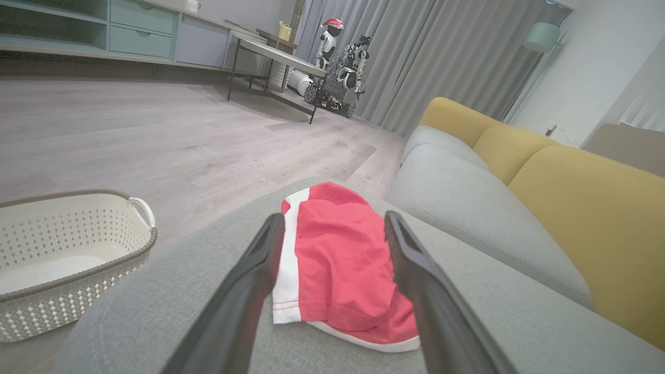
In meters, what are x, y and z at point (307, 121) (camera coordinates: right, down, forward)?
(-0.233, -0.712, 2.350)

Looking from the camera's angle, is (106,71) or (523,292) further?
(106,71)

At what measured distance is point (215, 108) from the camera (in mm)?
1738

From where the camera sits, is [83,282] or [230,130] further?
[230,130]

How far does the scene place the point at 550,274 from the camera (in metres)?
0.62

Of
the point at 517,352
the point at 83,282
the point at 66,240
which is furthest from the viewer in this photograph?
the point at 66,240

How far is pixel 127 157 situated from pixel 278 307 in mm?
1051

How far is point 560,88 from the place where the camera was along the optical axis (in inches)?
83.02

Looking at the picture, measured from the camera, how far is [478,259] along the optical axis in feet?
1.48

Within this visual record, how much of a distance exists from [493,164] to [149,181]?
2089 millimetres

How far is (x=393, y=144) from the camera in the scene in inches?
115.71

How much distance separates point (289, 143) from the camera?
65.74 inches

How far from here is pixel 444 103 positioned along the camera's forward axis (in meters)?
2.71

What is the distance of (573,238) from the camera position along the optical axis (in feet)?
2.77

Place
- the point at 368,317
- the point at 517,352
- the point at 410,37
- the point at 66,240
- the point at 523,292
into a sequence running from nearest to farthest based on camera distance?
1. the point at 368,317
2. the point at 517,352
3. the point at 523,292
4. the point at 66,240
5. the point at 410,37

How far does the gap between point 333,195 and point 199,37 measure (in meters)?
2.10

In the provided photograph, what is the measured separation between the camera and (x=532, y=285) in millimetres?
443

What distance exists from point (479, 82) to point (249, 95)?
280.9cm

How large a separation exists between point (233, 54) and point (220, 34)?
0.800 feet

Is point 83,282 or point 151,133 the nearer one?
point 83,282

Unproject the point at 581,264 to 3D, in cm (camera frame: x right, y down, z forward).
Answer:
(77.6, 20.6, 75.9)

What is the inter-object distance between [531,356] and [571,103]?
94.40 inches

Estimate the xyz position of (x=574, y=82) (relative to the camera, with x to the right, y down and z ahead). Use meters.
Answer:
(1.928, -0.927, 1.930)
